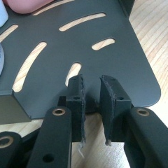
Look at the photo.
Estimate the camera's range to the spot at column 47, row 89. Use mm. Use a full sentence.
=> Seen from the camera, the spot at column 47, row 89 lies at a depth of 116 millimeters.
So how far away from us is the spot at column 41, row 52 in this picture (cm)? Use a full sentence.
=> The spot at column 41, row 52 is at a depth of 13.6 centimeters.
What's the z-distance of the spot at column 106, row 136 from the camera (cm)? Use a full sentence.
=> From the lens, the spot at column 106, row 136 is about 8.3 centimeters away.
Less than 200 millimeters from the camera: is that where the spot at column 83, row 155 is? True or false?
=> True.
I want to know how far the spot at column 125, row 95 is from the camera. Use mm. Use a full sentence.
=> The depth of the spot at column 125, row 95 is 74 millimeters.
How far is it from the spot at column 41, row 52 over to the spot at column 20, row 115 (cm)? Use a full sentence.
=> Taking depth into account, the spot at column 41, row 52 and the spot at column 20, row 115 are 6.5 centimeters apart.
